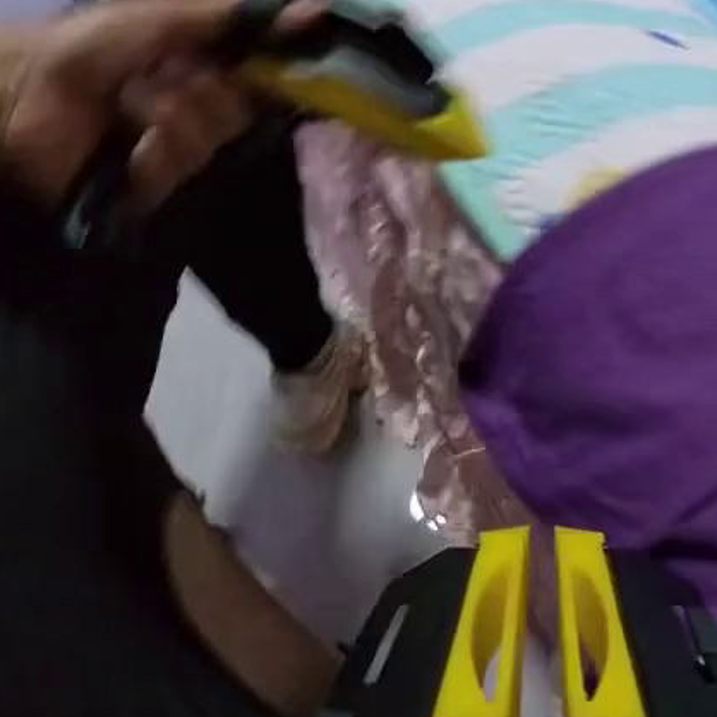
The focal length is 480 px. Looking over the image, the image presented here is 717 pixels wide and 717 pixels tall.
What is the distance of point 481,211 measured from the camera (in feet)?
1.128

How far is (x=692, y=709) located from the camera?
45 mm

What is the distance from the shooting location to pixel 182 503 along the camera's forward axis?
317 mm

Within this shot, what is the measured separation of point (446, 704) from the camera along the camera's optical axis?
61mm

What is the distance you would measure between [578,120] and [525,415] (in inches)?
8.85

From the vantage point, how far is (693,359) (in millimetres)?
214

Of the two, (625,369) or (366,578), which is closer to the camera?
(625,369)

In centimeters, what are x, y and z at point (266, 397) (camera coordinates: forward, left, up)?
(98.5, 18.1, -6.9)

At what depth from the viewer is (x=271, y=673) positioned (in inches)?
9.67

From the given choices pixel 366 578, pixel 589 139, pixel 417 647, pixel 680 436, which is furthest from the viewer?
pixel 366 578

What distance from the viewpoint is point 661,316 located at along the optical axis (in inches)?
9.21

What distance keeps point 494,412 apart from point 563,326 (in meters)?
0.081

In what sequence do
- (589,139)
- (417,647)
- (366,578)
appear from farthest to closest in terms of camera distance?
(366,578), (589,139), (417,647)

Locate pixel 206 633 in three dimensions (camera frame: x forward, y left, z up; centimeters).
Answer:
(25.1, 9.8, -14.6)

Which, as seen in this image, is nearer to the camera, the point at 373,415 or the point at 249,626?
the point at 249,626

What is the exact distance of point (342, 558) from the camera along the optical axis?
787 mm

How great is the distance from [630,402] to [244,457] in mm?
811

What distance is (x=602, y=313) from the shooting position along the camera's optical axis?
0.844 ft

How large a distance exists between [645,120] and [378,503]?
0.688 metres

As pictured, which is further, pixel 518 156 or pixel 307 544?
pixel 307 544

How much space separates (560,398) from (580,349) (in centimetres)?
3.2

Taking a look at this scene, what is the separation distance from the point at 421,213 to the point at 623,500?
322mm

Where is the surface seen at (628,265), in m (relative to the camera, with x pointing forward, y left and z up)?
(0.255, -0.148, 0.063)
